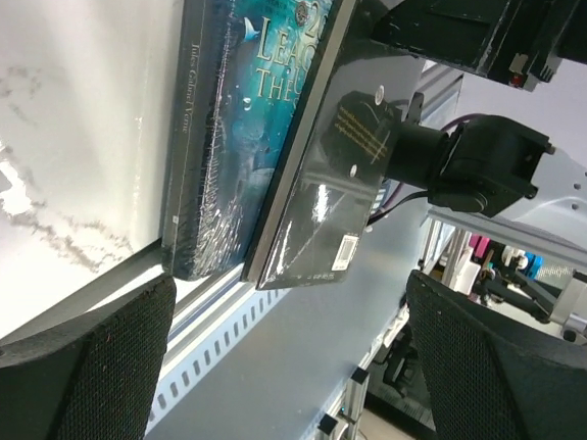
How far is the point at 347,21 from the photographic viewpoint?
235mm

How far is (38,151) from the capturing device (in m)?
0.156

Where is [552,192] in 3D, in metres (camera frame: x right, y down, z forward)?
(0.224, -0.024, 0.344)

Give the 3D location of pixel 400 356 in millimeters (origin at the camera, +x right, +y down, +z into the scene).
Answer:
(1086, 1388, 4006)

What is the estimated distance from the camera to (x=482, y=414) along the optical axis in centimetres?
8.4

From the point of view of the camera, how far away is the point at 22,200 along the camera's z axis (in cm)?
15.8

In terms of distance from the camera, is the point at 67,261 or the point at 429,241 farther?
the point at 429,241

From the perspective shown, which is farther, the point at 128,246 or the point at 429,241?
the point at 429,241

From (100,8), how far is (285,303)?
290mm

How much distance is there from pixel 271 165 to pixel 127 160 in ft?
0.276

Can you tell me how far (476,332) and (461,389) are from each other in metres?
0.016

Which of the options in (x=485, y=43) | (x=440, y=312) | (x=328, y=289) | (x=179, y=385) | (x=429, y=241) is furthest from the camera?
(x=429, y=241)

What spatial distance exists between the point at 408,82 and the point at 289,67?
14.1cm

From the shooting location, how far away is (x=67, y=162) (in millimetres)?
168

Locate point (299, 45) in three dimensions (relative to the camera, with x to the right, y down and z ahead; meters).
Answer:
(0.003, -0.097, 0.225)

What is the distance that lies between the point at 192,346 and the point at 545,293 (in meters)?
1.271

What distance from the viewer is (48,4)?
143 mm

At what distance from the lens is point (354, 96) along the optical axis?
268 millimetres

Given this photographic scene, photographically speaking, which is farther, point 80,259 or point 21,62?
point 80,259

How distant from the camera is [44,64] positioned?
0.148 meters

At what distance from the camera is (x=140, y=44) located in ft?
0.579

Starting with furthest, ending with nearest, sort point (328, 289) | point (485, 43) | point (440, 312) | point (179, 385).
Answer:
point (328, 289)
point (179, 385)
point (485, 43)
point (440, 312)

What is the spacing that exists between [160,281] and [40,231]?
73 millimetres
